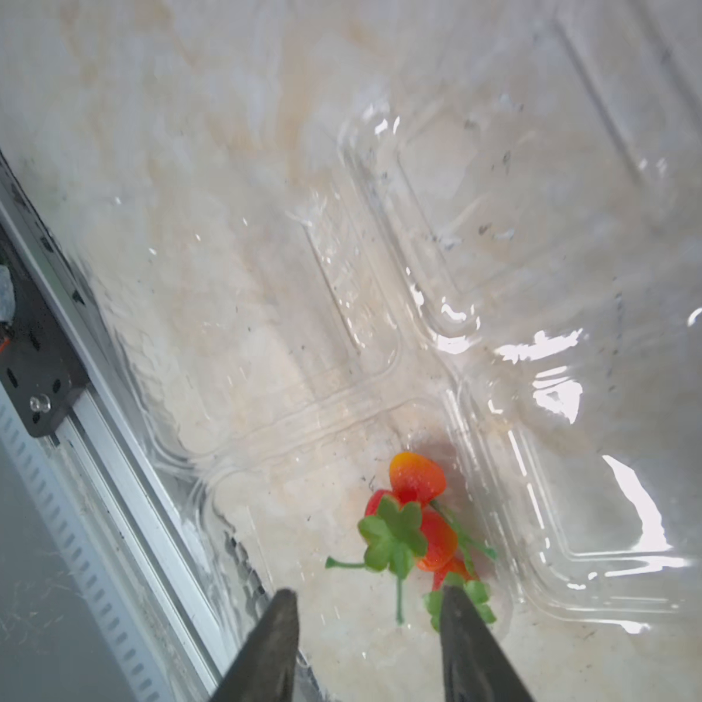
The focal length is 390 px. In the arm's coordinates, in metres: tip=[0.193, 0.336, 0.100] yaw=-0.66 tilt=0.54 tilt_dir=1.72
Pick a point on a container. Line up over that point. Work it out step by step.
Container: at (314, 474)
Going straight down, the gripper lands at: (450, 471)
Offset right in the image ~ -0.069 m
Offset up in the image ~ -0.013 m
Image right, in the arm's axes = (cos(yaw), sin(yaw)) = (cos(-0.66), sin(-0.66)) = (0.790, -0.613)
Image up, in the arm's axes = (-sin(yaw), cos(yaw)) = (0.613, 0.790)
Move = offset right * image right + offset up * image up = -0.069 * (0.790, -0.613) + (-0.013) * (0.613, 0.790) = (-0.062, 0.032) m
Goal = tip + move = (0.193, 0.336) + (-0.062, 0.032) = (0.131, 0.368) m
Length of the move = sqrt((-0.062)**2 + 0.032**2) = 0.070 m
Lined up before the move (within 0.02 m)? 0.070 >= 0.02, so no
